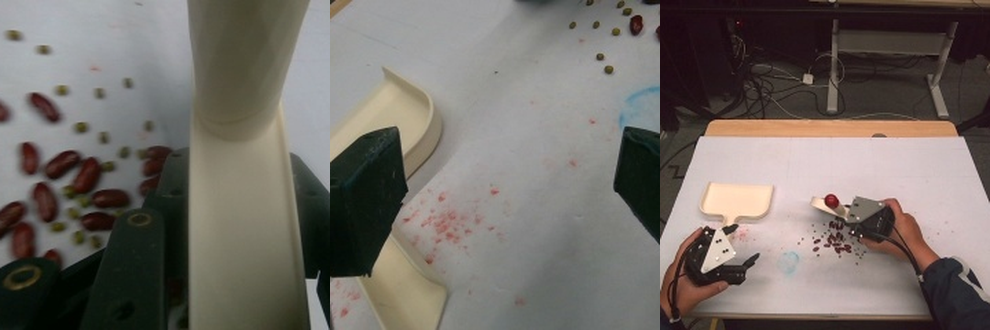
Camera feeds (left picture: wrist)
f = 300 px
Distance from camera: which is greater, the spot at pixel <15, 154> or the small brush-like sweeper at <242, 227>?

spot at pixel <15, 154>

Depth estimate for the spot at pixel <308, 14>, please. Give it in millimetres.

259

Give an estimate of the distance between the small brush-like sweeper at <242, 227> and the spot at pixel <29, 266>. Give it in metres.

0.05

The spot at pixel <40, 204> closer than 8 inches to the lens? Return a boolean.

true

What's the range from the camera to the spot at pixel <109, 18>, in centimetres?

18

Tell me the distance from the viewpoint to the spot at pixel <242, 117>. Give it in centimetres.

8

